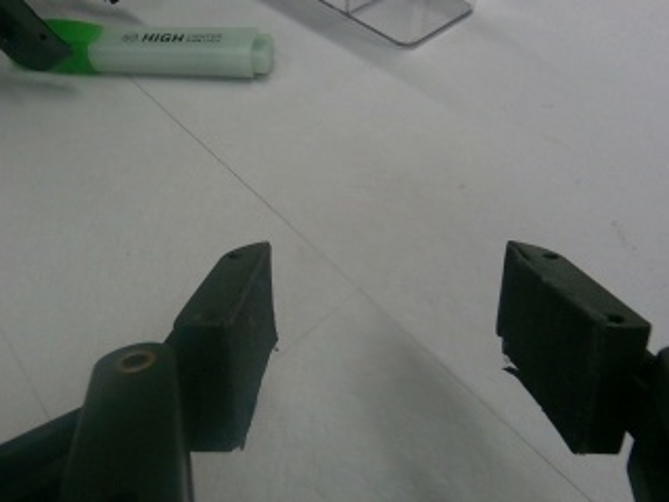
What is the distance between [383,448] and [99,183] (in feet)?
0.470

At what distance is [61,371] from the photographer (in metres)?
0.137

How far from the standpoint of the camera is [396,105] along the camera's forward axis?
20.2 centimetres

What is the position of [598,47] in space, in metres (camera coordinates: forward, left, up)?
(0.225, -0.134, 0.103)

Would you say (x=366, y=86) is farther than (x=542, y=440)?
Yes

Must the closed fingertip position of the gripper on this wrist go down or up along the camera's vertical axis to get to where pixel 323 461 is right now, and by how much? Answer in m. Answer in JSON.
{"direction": "down", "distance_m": 0.050}

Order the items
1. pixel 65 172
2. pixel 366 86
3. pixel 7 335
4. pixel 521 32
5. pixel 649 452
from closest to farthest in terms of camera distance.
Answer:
pixel 649 452
pixel 7 335
pixel 65 172
pixel 366 86
pixel 521 32

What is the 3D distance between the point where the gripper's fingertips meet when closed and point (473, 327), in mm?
47

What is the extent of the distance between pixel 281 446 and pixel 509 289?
0.243 ft

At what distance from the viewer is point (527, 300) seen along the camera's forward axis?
3.40 inches

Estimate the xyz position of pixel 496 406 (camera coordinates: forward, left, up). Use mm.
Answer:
(128, -46, -44)

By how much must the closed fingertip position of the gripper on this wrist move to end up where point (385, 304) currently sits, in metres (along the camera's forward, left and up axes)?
(0.035, -0.005, -0.011)

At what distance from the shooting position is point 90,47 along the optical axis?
0.207m

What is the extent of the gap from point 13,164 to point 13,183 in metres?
0.011

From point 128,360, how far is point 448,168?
0.475ft

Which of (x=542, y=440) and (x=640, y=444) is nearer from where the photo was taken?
(x=640, y=444)

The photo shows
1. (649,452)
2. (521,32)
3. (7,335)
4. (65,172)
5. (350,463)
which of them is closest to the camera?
(649,452)

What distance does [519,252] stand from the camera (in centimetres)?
9.2

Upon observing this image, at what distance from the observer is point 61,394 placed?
133mm

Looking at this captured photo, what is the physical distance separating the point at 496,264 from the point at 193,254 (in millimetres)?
105

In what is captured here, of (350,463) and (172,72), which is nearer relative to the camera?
(350,463)

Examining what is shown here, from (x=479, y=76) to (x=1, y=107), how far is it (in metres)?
0.218

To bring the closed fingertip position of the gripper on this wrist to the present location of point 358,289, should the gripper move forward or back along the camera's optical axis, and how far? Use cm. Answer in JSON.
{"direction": "forward", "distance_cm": 3.8}

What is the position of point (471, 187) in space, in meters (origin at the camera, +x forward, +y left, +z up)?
(0.174, -0.053, 0.025)

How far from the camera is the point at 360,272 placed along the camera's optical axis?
154 millimetres

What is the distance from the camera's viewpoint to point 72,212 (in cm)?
17.1

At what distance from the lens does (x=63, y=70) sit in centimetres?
21.4
